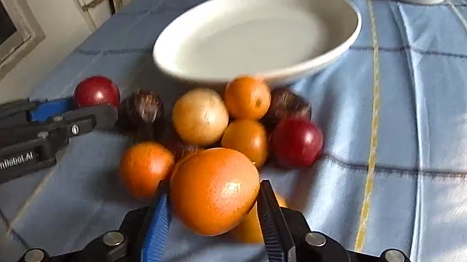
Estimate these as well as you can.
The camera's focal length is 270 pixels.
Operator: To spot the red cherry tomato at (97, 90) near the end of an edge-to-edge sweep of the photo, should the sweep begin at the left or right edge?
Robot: right
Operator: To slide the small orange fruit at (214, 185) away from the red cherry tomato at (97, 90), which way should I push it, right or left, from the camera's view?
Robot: right
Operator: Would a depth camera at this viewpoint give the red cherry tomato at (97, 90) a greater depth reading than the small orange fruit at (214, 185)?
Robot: yes
